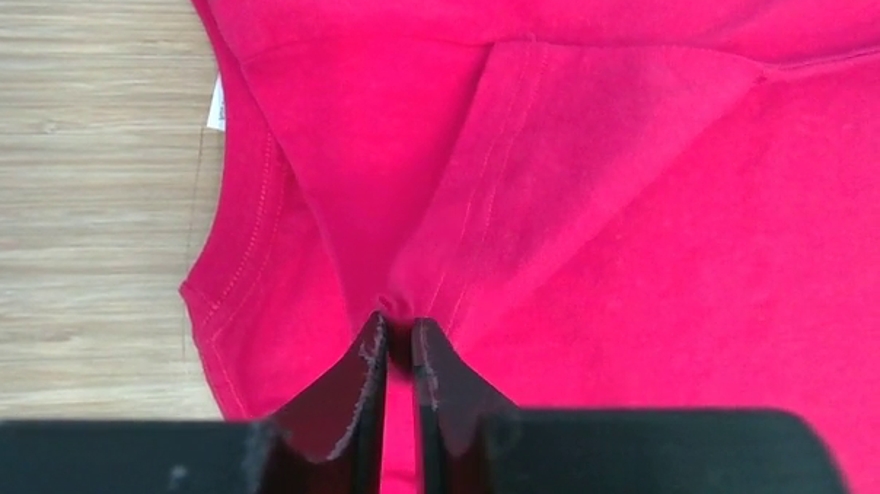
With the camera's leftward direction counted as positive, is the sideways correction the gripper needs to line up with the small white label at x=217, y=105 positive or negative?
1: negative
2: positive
2

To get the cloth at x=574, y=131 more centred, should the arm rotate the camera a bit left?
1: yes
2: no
2

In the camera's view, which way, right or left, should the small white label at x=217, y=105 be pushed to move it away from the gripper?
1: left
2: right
1

